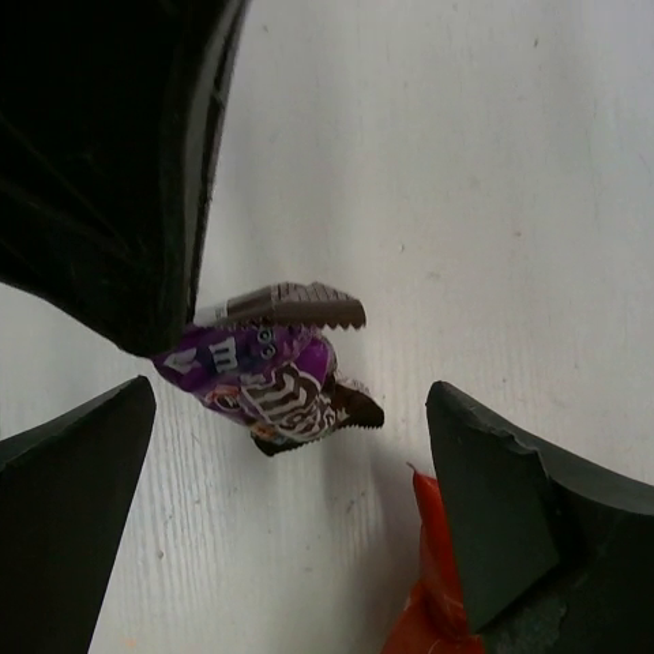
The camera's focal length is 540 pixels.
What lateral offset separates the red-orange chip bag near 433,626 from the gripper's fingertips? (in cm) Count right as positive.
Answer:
4.8
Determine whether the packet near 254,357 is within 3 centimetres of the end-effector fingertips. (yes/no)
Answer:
Yes
